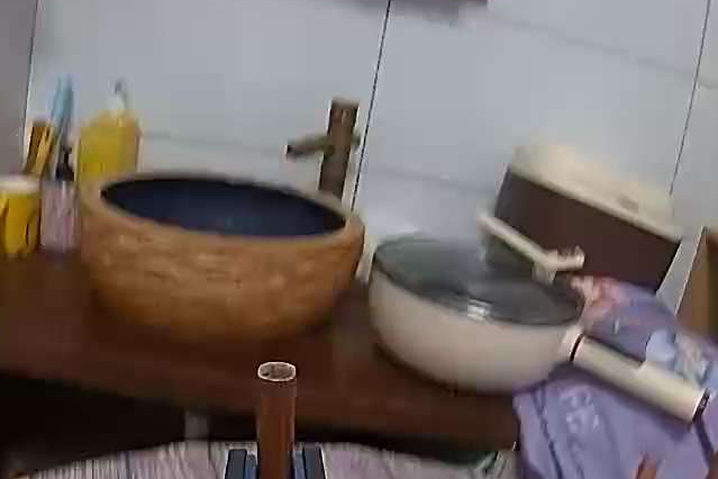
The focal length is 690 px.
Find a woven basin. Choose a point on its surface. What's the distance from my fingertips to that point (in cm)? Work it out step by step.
Where the fingertips would meet: pixel (276, 469), depth ≈ 13.1 cm
Woven basin: pixel (220, 253), depth ≈ 75.2 cm
Forward = object depth − fingertip depth = 75.2 − 13.1 = 62.1 cm
Right of the fingertips ≈ -6.2 cm
Down from the fingertips ≈ -7.4 cm
Total distance = √(forward² + right² + down²) = √(62.1² + (-6.2)² + (-7.4)²) = 62.8 cm
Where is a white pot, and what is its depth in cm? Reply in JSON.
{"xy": [470, 330], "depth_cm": 75.4}
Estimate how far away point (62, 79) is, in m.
1.106
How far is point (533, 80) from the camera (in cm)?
108.3
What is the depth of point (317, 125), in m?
1.123
